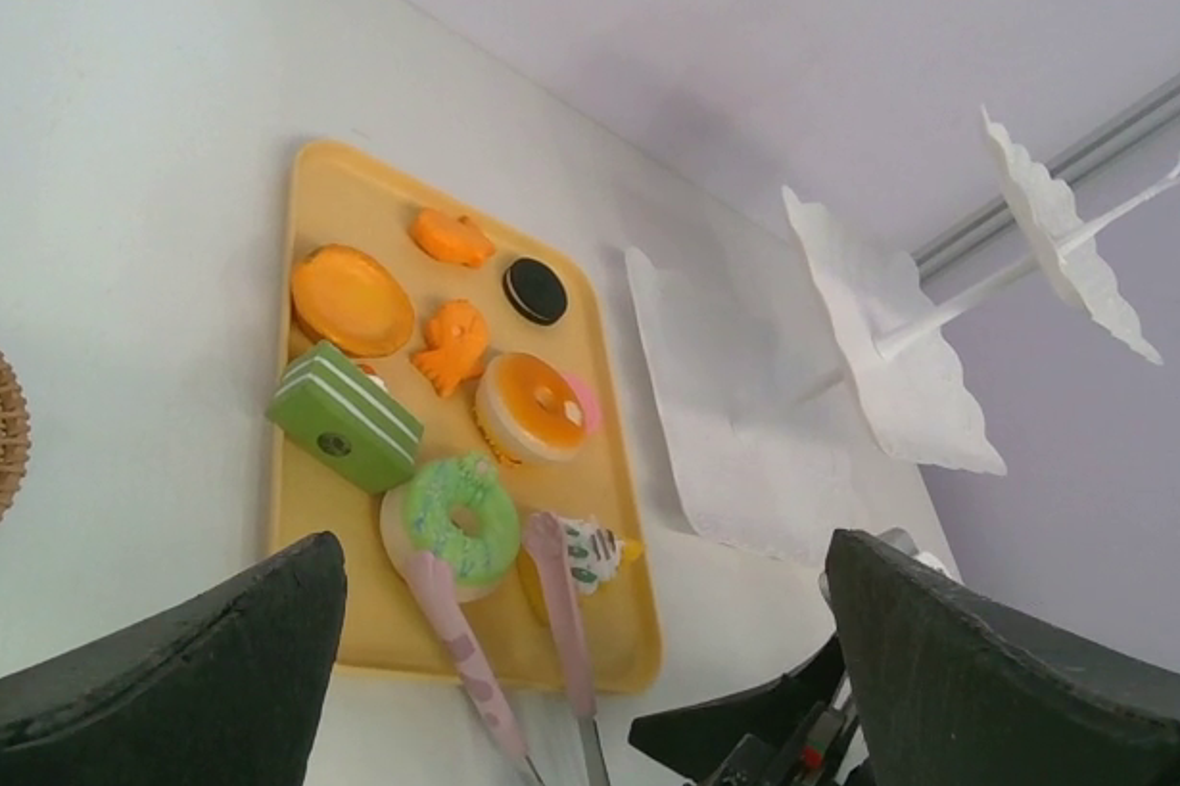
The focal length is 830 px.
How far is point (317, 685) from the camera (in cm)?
13.4
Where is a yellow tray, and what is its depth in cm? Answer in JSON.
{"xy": [355, 200], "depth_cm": 47.4}
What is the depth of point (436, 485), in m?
0.378
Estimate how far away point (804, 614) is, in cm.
59.8
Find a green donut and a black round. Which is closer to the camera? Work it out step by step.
Green donut: pixel (451, 484), depth ≈ 38.4 cm
Black round: pixel (538, 292), depth ≈ 53.8 cm
Comparison: 38.4 < 53.8
Closer: green donut
